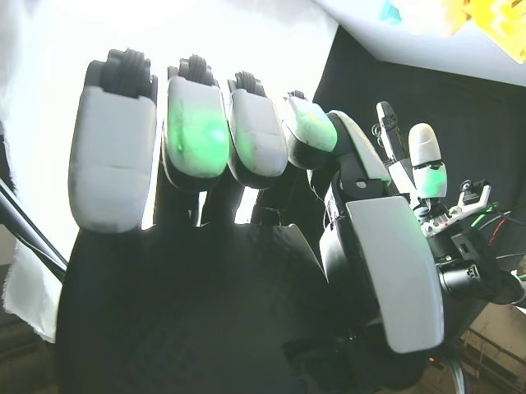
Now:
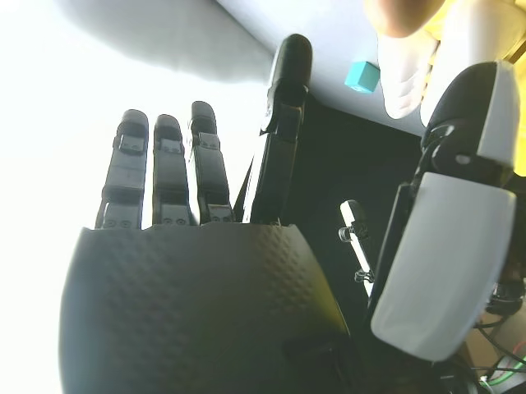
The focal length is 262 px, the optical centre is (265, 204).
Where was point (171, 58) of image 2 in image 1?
[250, 12]
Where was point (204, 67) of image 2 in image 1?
[272, 20]
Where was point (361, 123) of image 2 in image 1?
[407, 72]
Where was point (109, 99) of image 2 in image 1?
[213, 38]
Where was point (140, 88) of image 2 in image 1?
[231, 32]
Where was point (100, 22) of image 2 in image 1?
out of view
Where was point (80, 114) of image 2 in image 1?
[196, 47]
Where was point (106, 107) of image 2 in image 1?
[210, 44]
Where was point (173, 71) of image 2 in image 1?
[252, 21]
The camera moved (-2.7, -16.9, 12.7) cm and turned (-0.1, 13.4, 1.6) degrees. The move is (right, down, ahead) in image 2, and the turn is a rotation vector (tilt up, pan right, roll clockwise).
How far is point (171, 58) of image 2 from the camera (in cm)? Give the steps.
Match in image 1: (250, 12)
Lens distortion: too large to triangulate
Depth by eye: about 31.5 cm
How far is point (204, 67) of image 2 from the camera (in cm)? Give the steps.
Match in image 1: (272, 20)
Lens distortion: too large to triangulate
Depth by eye: about 35.4 cm
